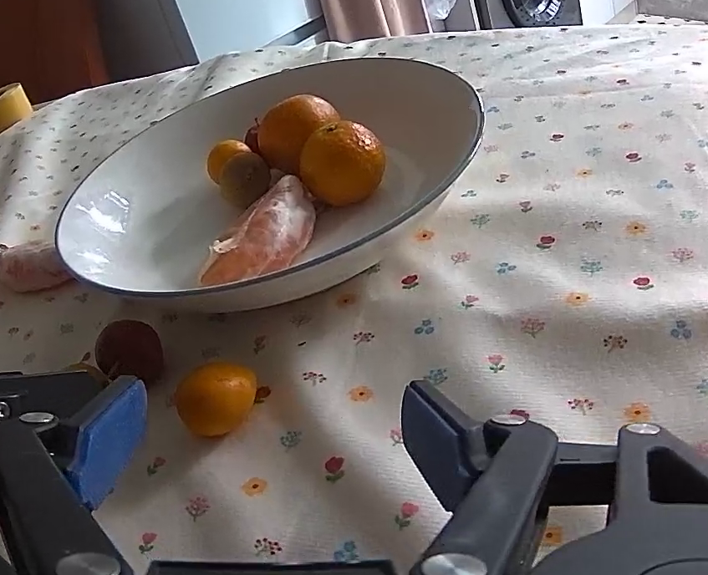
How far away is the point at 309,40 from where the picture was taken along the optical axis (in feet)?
3.957

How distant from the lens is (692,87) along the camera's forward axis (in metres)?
0.296

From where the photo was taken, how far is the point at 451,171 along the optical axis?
0.776 ft

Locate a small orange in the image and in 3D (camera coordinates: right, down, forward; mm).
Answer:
[215, 397], at (-44, 36, 194)

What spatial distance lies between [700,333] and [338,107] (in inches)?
9.05

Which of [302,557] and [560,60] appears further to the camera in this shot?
[560,60]

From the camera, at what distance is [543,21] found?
5.735 feet

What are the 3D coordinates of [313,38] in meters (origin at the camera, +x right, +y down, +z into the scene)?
(-0.076, -0.511, 1.209)

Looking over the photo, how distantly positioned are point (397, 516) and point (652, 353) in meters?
0.093

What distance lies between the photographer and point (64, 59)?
41.23 inches

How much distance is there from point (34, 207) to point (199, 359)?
0.236 meters

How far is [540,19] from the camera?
174.1 centimetres

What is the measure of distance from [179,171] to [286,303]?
135 mm

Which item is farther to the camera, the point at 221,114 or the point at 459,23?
the point at 459,23

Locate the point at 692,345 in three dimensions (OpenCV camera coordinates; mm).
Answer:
(108, 20, 177)

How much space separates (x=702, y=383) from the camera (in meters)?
0.166

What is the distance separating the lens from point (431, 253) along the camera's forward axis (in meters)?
0.250

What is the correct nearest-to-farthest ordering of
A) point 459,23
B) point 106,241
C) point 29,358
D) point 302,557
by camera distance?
point 302,557
point 29,358
point 106,241
point 459,23
